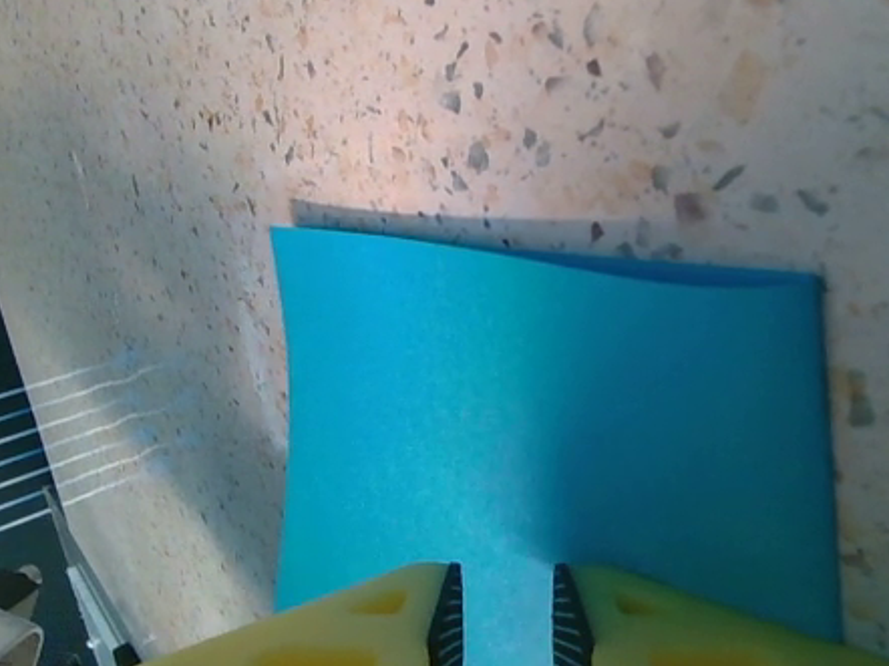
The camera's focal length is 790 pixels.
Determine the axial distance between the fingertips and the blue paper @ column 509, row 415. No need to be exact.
1 centimetre

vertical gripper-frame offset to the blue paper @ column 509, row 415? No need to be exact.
up: 2 centimetres

